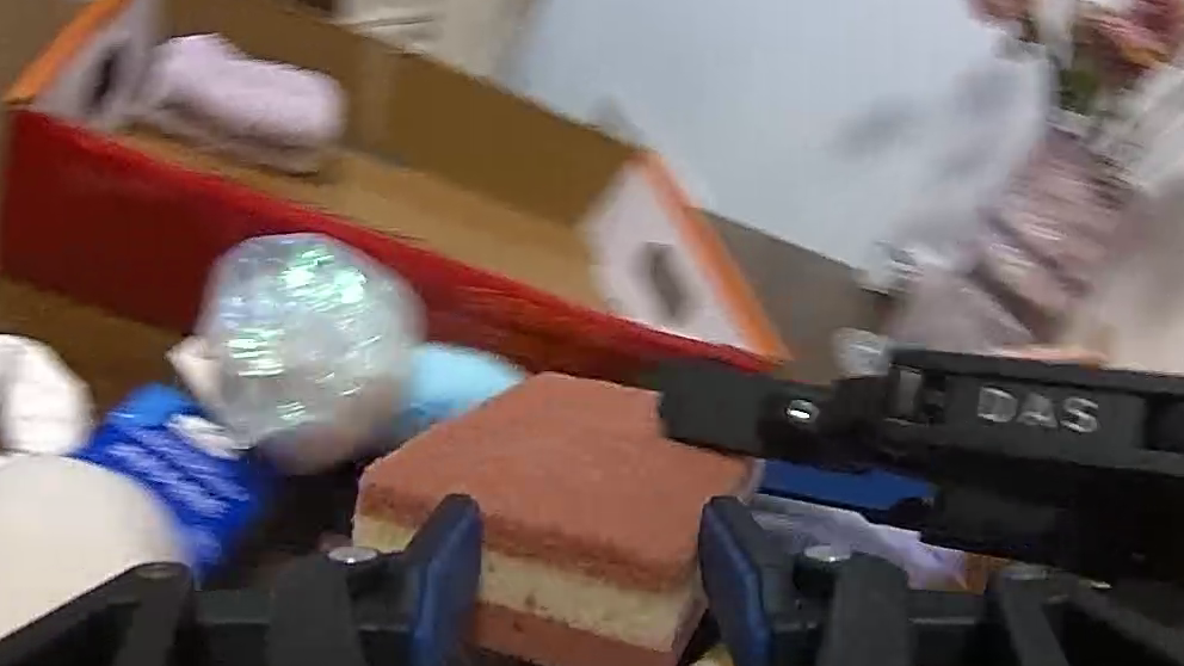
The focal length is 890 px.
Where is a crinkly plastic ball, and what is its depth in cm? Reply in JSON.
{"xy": [304, 326], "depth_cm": 23.4}
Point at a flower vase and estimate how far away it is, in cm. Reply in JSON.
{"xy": [1080, 219], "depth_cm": 69.2}
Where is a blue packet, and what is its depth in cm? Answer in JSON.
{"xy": [173, 469], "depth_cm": 22.8}
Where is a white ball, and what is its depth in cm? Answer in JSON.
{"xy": [42, 553], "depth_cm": 15.6}
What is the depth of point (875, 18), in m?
1.115
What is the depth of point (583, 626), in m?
0.150
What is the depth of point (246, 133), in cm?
41.5
